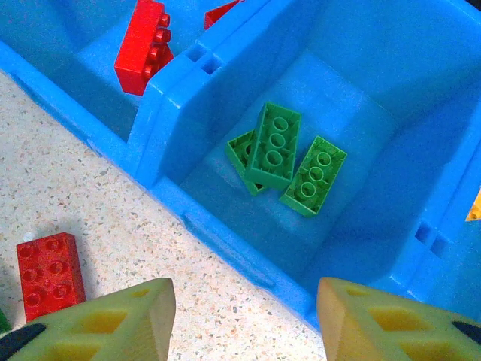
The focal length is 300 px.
**how far is the blue tray @ (379, 75) off the gripper centerline, left or right, in centimeters?**
right: 12.9

**Along the gripper's axis, how far is the green square brick @ (237, 148) ahead of the jaws, in centimeters?**
16.9

**Please report the up or down distance, in the wrist camera image, between the gripper's pointing line and the blue tray @ (379, 75). Give it in centimeters.**
up: 4.1

